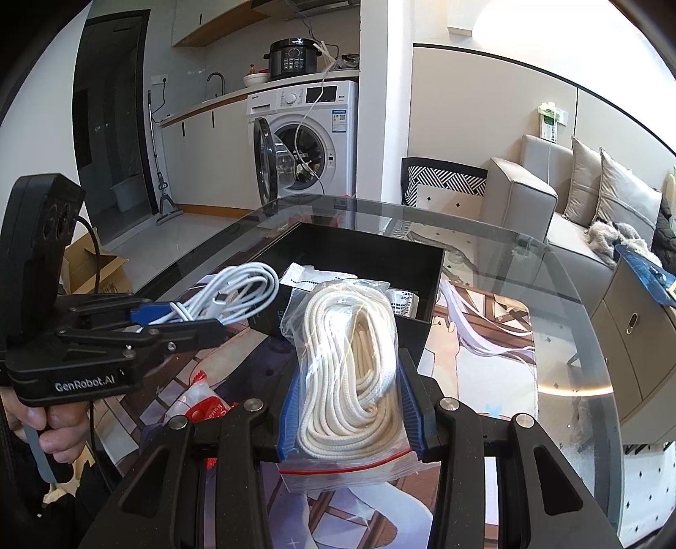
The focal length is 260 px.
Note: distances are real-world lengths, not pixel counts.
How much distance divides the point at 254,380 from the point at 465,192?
1613mm

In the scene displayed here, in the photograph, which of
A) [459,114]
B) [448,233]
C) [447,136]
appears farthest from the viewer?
[447,136]

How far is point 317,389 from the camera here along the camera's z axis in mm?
99

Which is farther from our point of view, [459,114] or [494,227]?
[459,114]

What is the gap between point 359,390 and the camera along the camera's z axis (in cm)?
10.1

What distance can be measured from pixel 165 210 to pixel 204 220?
1.795ft

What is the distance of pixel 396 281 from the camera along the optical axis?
0.962ft

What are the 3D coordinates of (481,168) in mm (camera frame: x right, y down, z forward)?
(791, -745, 1287)

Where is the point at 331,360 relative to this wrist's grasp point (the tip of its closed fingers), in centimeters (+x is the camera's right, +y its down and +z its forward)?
(-0.9, -0.8, -2.4)

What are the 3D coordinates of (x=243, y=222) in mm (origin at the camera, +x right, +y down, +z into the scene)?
(-229, -150, 511)

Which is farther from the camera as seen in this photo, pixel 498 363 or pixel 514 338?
pixel 514 338

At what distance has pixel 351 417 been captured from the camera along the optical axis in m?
0.094

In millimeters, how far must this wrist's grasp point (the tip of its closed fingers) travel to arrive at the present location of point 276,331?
140

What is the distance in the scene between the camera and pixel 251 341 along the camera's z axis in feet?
0.829

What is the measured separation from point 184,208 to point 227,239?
197.8 centimetres

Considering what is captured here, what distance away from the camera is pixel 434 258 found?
26.2cm

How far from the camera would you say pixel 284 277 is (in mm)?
269

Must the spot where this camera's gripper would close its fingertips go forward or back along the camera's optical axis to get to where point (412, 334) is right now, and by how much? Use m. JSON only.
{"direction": "forward", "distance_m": 0.051}

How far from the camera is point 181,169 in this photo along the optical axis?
1.619 metres

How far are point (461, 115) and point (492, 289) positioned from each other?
4.567ft

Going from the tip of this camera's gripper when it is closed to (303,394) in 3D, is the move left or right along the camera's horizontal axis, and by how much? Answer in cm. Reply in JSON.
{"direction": "left", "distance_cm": 2.0}

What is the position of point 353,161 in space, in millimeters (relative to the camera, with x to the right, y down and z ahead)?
(14, -614, 1109)

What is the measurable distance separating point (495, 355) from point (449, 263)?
210 mm

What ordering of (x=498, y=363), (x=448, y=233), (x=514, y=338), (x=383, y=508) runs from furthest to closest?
(x=448, y=233)
(x=514, y=338)
(x=498, y=363)
(x=383, y=508)

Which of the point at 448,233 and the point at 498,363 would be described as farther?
the point at 448,233

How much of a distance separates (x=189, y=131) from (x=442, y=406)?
2.164 metres

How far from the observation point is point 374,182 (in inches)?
44.36
